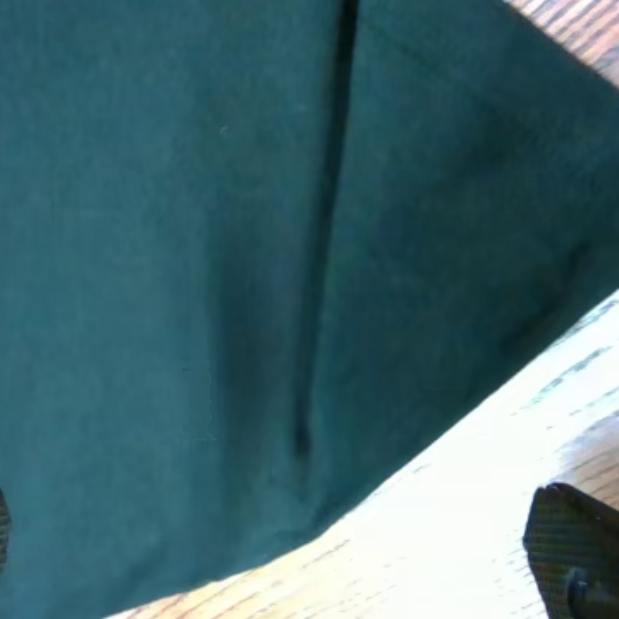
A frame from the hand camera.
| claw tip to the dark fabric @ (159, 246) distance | 0.103 meters |
